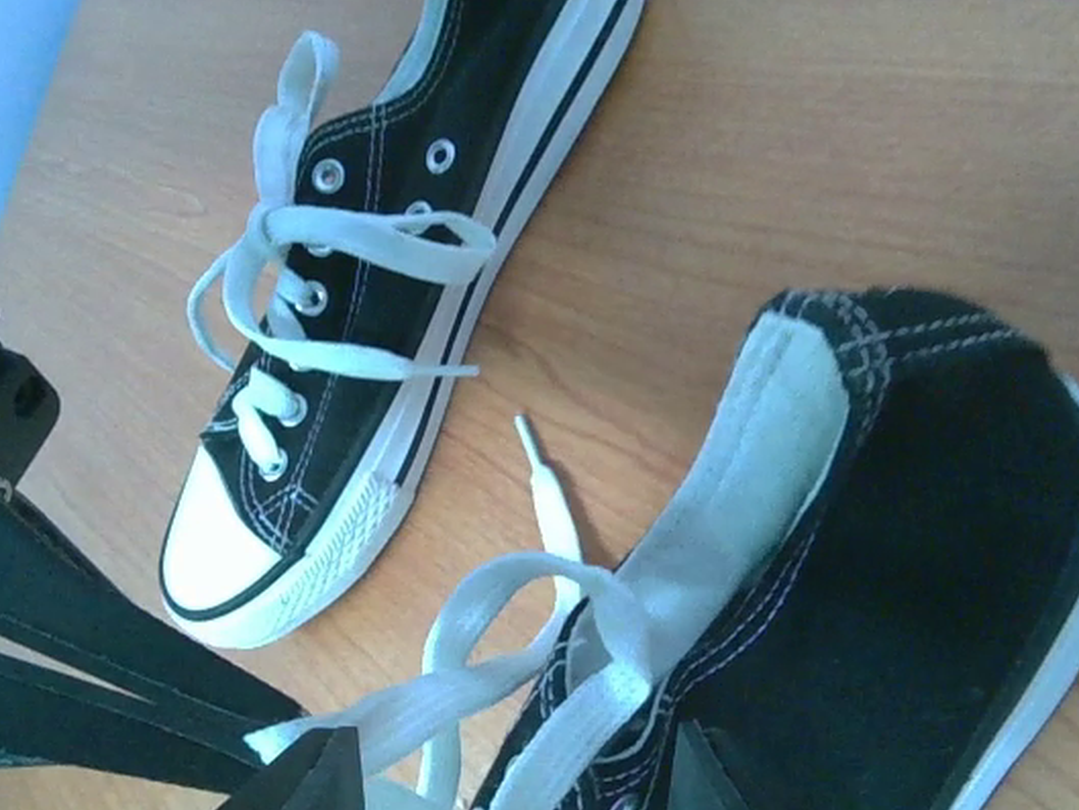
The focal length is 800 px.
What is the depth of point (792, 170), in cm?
18.9
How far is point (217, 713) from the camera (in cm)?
9.6
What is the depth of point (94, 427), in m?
0.41
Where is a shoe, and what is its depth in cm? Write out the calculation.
Pixel: (294, 507)
Edges: (243, 235), (468, 341)
Span in pixels = sqrt((468 - 243)^2 + (341 - 235)^2) = 249 px
Physical span: about 7.0 cm
Distance from the camera = focal length * physical span / span in pixels = 800 * 7.0 / 249 = 22.5 cm
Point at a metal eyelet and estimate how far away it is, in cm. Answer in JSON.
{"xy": [327, 176], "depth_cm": 22.8}
